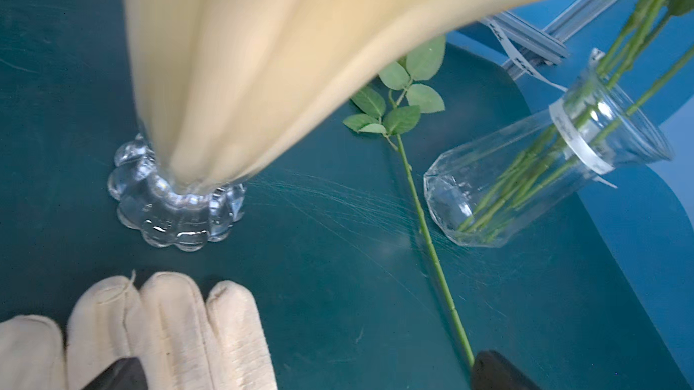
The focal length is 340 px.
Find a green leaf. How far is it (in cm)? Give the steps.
Position in the image: (424, 97)
Endpoints: (409, 88), (441, 111)
Span in pixels = sqrt((441 - 409)^2 + (111 - 88)^2) = 39 px
Real span ≈ 4.7 cm
Distance = focal length * real span / span in pixels = 340 * 4.7 / 39 = 41.0 cm
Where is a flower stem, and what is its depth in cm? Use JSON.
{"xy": [421, 214], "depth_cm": 34.2}
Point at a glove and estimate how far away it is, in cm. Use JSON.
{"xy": [197, 343], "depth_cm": 18.4}
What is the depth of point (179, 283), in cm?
19.4
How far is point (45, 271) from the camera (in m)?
0.175
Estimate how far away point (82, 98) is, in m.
0.226
